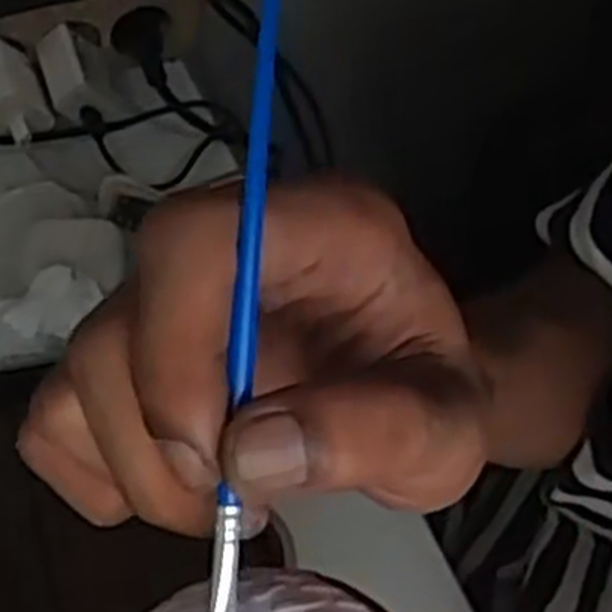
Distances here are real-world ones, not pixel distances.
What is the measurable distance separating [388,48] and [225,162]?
1.701 feet

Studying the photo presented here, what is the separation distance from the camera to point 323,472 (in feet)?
0.655

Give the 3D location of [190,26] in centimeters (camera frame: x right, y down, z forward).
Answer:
(-7.2, -17.2, 70.1)

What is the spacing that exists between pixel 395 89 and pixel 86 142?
59.8cm

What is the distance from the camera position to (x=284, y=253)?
21.3cm

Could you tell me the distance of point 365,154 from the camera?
1.216 m

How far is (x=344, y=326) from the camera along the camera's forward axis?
0.236m

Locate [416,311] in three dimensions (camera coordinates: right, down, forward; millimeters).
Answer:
(23, 1, 241)

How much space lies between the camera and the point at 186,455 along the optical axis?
19.8cm

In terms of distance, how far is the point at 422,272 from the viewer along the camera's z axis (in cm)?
24.3

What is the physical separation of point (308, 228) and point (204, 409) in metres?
0.042

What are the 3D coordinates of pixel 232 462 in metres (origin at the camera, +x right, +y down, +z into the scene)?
(-0.013, 0.028, 0.196)

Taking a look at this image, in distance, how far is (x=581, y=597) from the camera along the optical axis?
45.1 centimetres

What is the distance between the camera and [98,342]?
20.5 centimetres

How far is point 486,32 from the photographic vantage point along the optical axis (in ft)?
3.901
